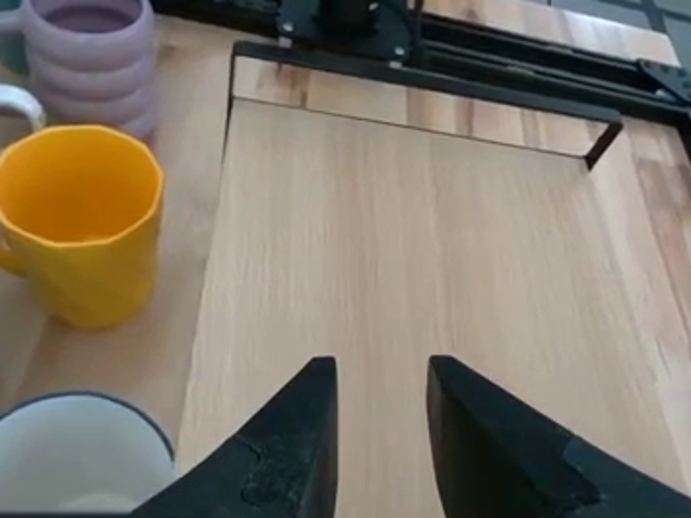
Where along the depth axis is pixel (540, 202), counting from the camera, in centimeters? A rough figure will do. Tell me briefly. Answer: It's 33 cm away.
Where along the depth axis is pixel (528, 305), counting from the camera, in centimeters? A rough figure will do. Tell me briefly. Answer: It's 29 cm away.
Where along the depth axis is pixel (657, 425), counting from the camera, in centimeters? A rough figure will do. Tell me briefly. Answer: It's 26 cm away.
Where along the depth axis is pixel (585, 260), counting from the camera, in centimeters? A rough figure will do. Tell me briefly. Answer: It's 31 cm away.
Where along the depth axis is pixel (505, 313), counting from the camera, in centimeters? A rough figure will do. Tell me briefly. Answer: It's 28 cm away.
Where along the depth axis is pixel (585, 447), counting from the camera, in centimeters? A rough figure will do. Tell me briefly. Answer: It's 7 cm away.
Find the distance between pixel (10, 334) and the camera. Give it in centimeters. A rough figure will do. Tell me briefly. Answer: It's roughly 37 cm from the lens.
